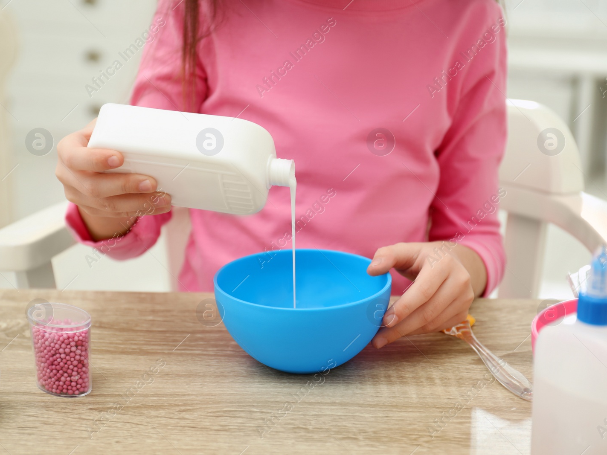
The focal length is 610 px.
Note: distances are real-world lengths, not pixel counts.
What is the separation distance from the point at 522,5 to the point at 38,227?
325 centimetres

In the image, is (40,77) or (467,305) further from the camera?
(40,77)

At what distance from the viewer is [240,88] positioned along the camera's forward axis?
0.80 meters

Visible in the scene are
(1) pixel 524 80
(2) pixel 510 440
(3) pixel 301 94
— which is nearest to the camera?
(2) pixel 510 440

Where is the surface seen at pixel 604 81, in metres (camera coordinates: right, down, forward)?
(1.53, -0.74, 3.10)

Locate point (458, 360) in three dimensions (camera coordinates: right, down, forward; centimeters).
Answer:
(15, 13, 58)

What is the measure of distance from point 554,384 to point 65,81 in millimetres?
3458

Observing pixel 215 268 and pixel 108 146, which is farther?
pixel 215 268

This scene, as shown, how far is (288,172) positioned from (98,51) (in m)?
3.06

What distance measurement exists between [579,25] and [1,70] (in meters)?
2.80

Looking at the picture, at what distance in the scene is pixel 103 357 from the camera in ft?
1.88

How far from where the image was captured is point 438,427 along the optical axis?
0.48 m

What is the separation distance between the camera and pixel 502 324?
26.0 inches

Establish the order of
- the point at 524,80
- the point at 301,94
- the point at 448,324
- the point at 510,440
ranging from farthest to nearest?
the point at 524,80, the point at 301,94, the point at 448,324, the point at 510,440

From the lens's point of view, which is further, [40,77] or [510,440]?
[40,77]

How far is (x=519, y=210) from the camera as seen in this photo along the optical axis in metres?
1.00

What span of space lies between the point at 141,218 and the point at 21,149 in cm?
309

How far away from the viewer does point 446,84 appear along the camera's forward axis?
0.82 meters

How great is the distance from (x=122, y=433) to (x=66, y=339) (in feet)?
0.33

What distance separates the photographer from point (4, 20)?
6.95 feet

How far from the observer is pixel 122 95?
0.82 metres

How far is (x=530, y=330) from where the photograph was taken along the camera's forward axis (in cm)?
64

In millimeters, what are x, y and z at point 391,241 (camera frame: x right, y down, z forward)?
(121, 19, 832)
